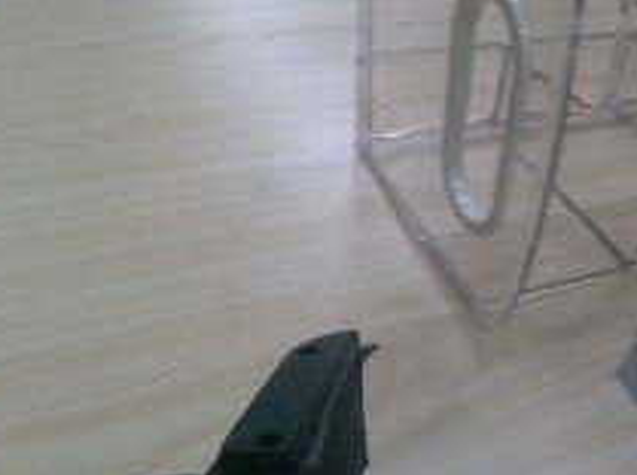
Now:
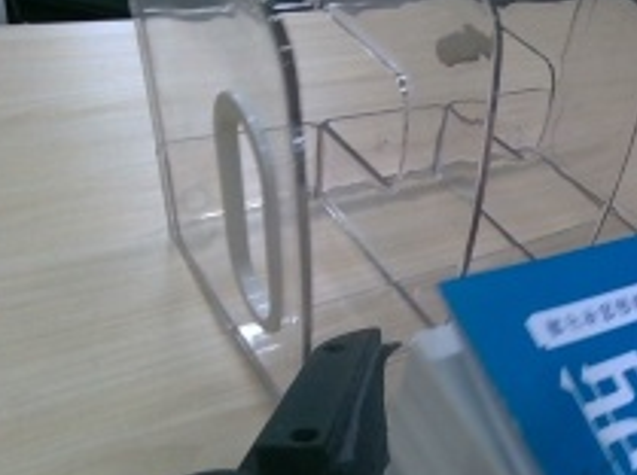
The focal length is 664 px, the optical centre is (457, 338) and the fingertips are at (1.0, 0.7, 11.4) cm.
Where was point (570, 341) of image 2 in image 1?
out of view
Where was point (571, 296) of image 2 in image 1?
out of view
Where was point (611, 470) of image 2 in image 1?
out of view
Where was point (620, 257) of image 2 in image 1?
out of view
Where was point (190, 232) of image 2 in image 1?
[378, 149]
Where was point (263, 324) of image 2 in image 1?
[475, 230]
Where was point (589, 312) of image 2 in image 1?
out of view
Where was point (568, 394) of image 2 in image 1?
out of view
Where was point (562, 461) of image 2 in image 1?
out of view
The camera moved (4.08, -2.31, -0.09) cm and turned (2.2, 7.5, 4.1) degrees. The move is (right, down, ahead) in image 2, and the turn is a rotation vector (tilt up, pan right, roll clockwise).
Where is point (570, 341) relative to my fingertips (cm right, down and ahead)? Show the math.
Same point in image 1: out of view, so can't triangulate
Depth by eye ≈ 13.6 cm
Right of the camera = (x − centre x) × depth ÷ focal length = (570 − 457) × 13.6 ÷ 664 = 2.3 cm
Down from the camera = (y − centre y) × depth ÷ focal length = (341 − 338) × 13.6 ÷ 664 = 0.1 cm
Offset = (right, down, depth) − fingertips = (2.3, 0.1, 13.6) − (1.0, 0.7, 11.4) = (1.3, -0.6, 2.2) cm
Between the fingers? no
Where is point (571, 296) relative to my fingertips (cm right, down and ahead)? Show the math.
Same point in image 1: out of view, so can't triangulate
Depth by eye ≈ 14.2 cm
Right of the camera = (x − centre x) × depth ÷ focal length = (571 − 457) × 14.2 ÷ 664 = 2.4 cm
Down from the camera = (y − centre y) × depth ÷ focal length = (296 − 338) × 14.2 ÷ 664 = -0.9 cm
Offset = (right, down, depth) − fingertips = (2.4, -0.9, 14.2) − (1.0, 0.7, 11.4) = (1.4, -1.6, 2.8) cm
Between the fingers? no
